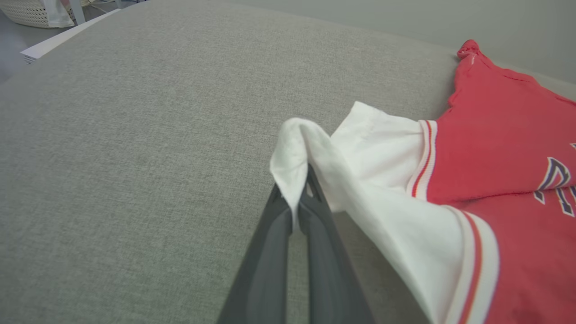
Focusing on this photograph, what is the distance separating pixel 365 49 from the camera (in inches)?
11.37

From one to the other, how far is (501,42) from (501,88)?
17.35 inches

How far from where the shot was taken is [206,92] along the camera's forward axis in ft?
0.662

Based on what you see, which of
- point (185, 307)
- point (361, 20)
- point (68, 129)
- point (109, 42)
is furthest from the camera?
point (361, 20)

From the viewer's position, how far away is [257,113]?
192 mm

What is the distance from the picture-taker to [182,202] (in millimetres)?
143

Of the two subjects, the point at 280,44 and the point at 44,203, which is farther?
the point at 280,44

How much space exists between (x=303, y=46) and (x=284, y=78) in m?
0.076

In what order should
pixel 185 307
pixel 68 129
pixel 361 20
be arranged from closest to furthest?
1. pixel 185 307
2. pixel 68 129
3. pixel 361 20

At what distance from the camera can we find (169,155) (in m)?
0.160

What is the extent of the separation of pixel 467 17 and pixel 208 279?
74.4 cm

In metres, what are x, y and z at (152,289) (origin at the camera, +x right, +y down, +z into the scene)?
(-0.075, 0.075, 0.118)

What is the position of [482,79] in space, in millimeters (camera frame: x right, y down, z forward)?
(251, -97, 273)

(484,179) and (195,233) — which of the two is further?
(484,179)

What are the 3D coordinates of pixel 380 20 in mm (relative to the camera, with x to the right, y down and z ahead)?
(239, -341, 551)

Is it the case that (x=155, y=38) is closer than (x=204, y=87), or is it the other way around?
(x=204, y=87)

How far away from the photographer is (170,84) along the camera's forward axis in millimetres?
204

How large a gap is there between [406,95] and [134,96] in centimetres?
26.6

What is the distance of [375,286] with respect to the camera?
0.429 feet

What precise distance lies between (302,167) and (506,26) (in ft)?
2.471

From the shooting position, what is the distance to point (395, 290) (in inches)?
5.16

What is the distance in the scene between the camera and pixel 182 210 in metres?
0.140
